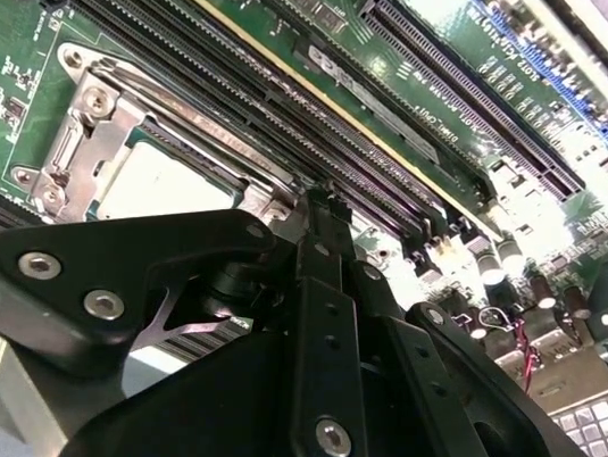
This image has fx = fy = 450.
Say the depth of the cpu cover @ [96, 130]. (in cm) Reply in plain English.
Seen from the camera, the cpu cover @ [96, 130] lies at a depth of 14.3 cm.
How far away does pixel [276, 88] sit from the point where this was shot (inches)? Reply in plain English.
From where the picture was taken, pixel [276, 88] is about 5.3 in away.
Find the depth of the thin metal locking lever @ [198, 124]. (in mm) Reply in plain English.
The thin metal locking lever @ [198, 124] sits 146 mm from the camera.
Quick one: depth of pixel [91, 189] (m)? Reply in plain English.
Measured from the camera, pixel [91, 189] is 0.158 m away.
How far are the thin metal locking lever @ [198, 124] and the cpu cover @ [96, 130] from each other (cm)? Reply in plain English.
Between the thin metal locking lever @ [198, 124] and the cpu cover @ [96, 130], the distance is 3.3 cm.
